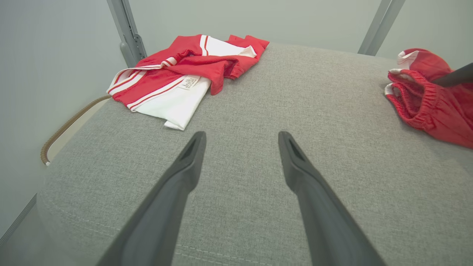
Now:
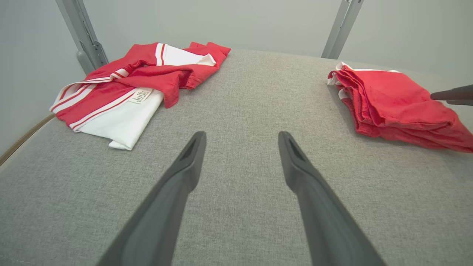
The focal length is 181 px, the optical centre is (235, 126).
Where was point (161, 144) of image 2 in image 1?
[209, 127]
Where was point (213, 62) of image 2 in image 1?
[254, 54]
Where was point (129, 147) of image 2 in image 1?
[182, 128]
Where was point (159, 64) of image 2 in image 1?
[204, 54]
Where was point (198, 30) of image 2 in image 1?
[233, 24]
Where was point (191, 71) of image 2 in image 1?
[236, 61]
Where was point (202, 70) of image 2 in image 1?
[245, 60]
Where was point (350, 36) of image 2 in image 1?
[391, 33]
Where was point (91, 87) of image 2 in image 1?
[142, 73]
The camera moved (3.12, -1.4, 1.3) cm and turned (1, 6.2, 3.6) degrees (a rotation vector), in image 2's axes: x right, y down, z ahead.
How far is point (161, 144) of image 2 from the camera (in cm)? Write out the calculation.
Same point in image 1: (209, 127)
Lens distortion: small
Corrected for the turn = (209, 127) rotated by (-1, -6.2, -3.6) degrees = (189, 133)
Shift in x = 189 - 161 = 28 px
Pixels from centre = 189 - 235 = -46 px
Depth = (focal length × move right - pixels from centre × move ahead) / shift = (181 × 3.12 - (-46) × 1.3) / 28 = (564.72 - (-59.8)) / 28 = 624.52 / 28 = 22.3 cm
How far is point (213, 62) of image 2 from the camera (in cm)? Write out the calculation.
Same point in image 1: (254, 54)
Lens distortion: small
Corrected for the turn = (254, 54) rotated by (-1, -6.2, -3.6) degrees = (230, 57)
Shift in x = 230 - 213 = 17 px
Pixels from centre = 230 - 235 = -5 px
Depth = (focal length × move right - pixels from centre × move ahead) / shift = (181 × 3.12 - (-5) × 1.3) / 17 = (564.72 - (-6.5)) / 17 = 571.22 / 17 = 33.6 cm
